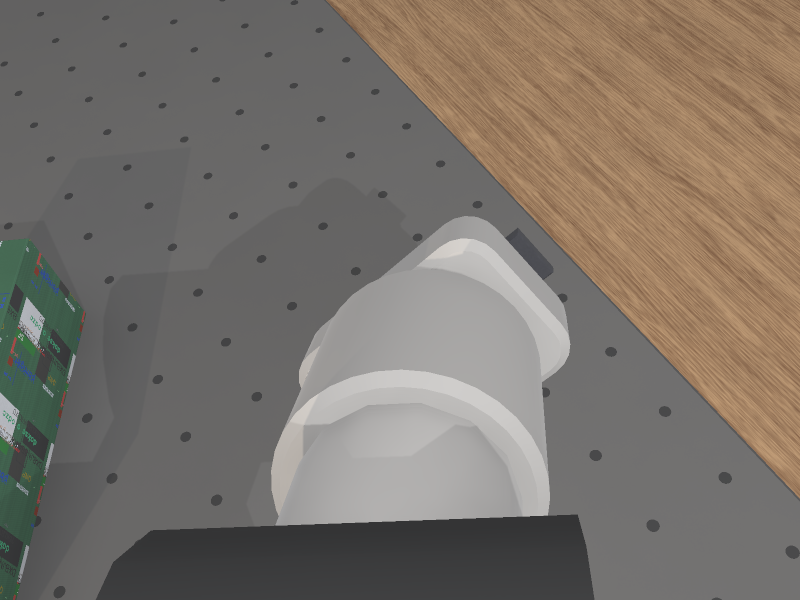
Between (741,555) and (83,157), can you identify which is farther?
(83,157)

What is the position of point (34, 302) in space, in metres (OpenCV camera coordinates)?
(-0.185, 0.001, 0.448)

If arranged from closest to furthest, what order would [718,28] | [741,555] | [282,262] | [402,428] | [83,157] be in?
[402,428]
[741,555]
[282,262]
[83,157]
[718,28]

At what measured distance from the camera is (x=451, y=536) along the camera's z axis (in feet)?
0.501

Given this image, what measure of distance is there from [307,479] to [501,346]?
7.1cm

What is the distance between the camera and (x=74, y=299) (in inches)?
19.33

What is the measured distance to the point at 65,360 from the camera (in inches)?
18.70

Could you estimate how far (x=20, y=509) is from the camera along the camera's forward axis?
16.53 inches

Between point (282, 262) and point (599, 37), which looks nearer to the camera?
point (282, 262)

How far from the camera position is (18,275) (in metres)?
0.435

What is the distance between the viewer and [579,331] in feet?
1.487

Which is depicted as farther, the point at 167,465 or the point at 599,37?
the point at 599,37

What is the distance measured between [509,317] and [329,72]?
14.93 inches

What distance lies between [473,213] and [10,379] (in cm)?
25.9

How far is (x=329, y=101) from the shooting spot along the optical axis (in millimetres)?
580

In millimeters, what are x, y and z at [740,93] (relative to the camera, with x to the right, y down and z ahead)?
(540, -328, 1402)

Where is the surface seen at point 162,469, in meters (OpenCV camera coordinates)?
(-0.118, 0.084, 0.440)

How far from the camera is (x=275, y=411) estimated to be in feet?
1.478

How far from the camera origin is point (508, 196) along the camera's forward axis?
512 mm

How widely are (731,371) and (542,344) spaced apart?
929 millimetres

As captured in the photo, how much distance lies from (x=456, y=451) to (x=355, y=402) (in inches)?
1.15

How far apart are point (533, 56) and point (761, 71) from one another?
0.369 meters

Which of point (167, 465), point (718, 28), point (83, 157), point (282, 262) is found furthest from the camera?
point (718, 28)
